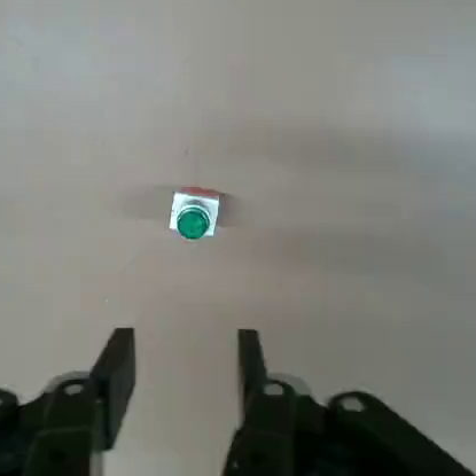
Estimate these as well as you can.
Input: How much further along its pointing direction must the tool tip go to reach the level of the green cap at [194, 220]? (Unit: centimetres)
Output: roughly 18.1 cm
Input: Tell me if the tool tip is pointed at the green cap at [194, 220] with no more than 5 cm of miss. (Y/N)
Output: Y
